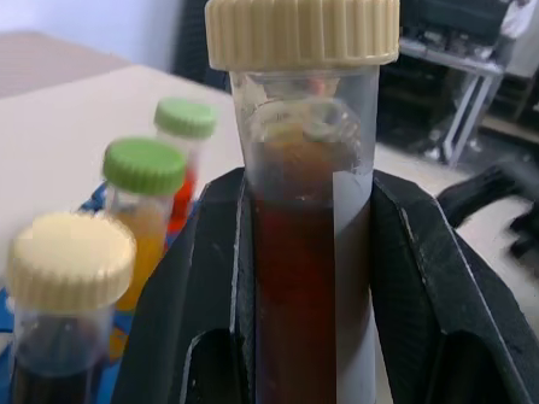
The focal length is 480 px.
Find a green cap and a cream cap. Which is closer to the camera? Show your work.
Green cap: pixel (139, 165), depth: about 19.8 cm
Cream cap: pixel (314, 27), depth: about 7.1 cm
Compare the depths: 7.1 < 19.8
Closer: cream cap
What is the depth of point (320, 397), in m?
0.086
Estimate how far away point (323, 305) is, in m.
0.082
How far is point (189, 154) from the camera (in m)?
0.276
